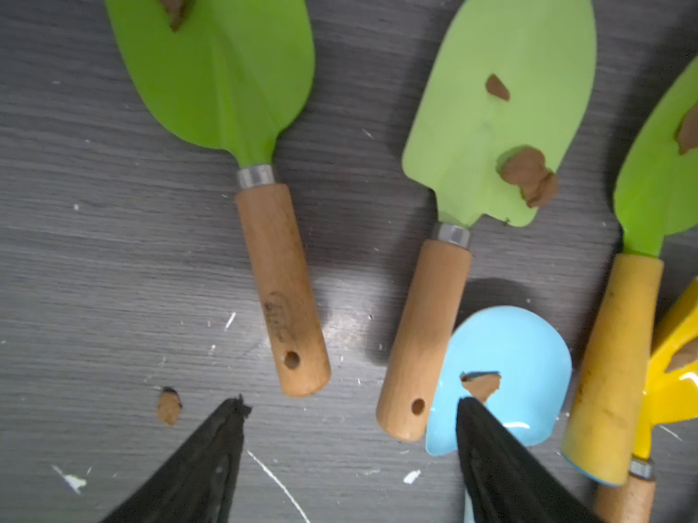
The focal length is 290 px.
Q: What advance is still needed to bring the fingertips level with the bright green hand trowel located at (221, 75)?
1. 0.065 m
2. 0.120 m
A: 1
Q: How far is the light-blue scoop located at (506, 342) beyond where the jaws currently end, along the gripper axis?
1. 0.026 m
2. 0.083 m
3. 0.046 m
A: 3
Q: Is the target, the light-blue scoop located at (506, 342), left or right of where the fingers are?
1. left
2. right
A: 2
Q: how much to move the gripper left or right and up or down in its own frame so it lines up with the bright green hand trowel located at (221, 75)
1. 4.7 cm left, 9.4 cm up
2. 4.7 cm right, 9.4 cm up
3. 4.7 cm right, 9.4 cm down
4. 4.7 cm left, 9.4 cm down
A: 1
